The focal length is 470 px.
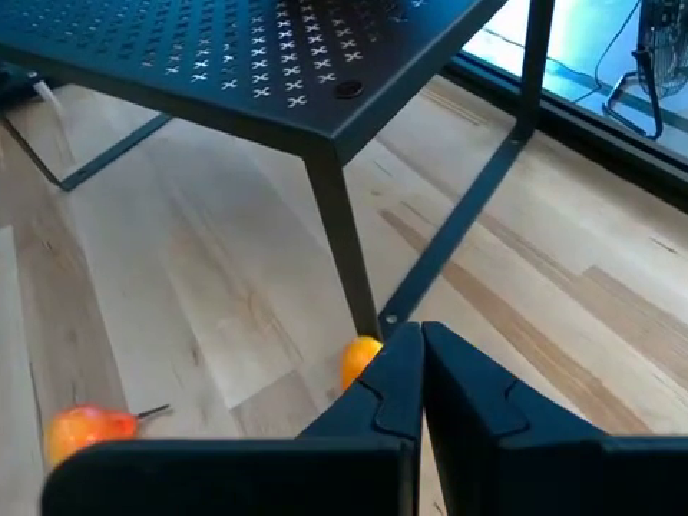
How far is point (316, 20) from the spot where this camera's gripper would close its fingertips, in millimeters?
149

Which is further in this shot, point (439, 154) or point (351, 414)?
point (439, 154)

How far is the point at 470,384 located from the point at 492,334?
0.174 meters

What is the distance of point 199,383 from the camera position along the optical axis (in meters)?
0.251

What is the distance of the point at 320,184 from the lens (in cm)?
15.9

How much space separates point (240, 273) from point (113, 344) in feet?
0.268

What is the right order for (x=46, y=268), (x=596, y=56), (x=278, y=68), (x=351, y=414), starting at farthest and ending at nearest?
(x=596, y=56) → (x=46, y=268) → (x=278, y=68) → (x=351, y=414)

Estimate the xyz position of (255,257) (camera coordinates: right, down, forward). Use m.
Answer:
(-0.056, 0.000, 0.304)

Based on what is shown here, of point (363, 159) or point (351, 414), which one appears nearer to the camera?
point (351, 414)

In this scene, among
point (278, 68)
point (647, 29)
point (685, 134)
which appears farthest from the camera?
point (685, 134)

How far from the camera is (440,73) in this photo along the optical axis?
0.409 m

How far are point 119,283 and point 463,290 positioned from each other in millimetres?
219

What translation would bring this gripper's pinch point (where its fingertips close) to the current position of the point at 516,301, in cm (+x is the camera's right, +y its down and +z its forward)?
(7.4, 0.5, 13.6)

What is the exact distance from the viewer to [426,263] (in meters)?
0.273

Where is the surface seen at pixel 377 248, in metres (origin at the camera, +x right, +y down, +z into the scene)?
(0.022, -0.006, 0.289)

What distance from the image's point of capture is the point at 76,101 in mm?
505

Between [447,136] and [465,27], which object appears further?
[447,136]

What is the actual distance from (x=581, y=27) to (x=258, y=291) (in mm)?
2394

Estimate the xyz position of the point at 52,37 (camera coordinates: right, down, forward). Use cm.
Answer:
(-13.9, -10.6, 23.3)

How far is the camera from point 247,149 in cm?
38.7

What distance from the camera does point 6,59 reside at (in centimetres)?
24.9

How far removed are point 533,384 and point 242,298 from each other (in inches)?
6.68

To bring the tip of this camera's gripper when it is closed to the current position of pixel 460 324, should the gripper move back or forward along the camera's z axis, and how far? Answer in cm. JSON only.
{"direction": "forward", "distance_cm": 13.4}

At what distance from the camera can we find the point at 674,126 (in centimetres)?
152.5

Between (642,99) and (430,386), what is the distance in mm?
1994

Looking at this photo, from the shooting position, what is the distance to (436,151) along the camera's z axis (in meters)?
0.340

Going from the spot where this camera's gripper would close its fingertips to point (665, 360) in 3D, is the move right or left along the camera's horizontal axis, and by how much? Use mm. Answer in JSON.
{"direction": "right", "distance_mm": 133}
